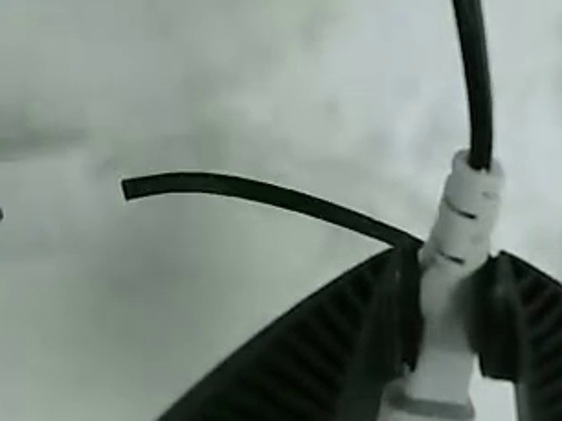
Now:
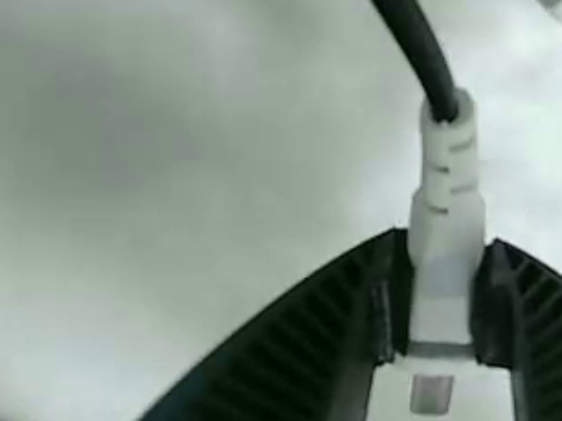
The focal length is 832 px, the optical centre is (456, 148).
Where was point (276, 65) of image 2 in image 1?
hidden
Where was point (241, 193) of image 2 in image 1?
out of view
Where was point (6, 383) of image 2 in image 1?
out of view
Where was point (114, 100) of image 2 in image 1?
out of view
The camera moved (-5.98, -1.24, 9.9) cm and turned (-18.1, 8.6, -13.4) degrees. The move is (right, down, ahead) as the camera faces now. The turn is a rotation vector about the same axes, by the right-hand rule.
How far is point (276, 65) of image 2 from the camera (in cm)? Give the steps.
Match in image 1: hidden, so can't triangulate
Depth by eye ≈ 14.1 cm
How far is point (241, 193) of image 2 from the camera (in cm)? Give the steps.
Match in image 1: out of view, so can't triangulate
Depth by eye ≈ 15.6 cm
